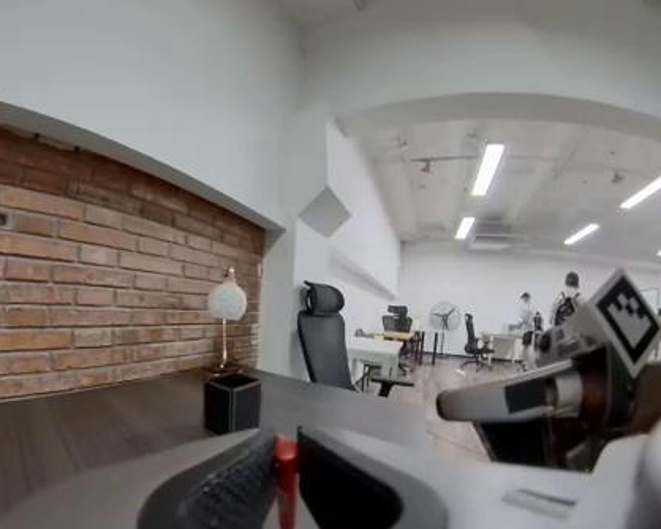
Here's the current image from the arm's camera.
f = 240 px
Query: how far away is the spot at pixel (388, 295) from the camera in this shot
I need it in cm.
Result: 481 centimeters.
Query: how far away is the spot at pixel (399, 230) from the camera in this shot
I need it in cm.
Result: 585 centimeters.
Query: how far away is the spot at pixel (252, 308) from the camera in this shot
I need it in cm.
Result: 111 centimeters.
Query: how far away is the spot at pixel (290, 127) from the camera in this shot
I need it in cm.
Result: 129 centimeters.
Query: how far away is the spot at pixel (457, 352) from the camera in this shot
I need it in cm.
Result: 526 centimeters.
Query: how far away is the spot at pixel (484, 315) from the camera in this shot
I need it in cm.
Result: 527 centimeters.
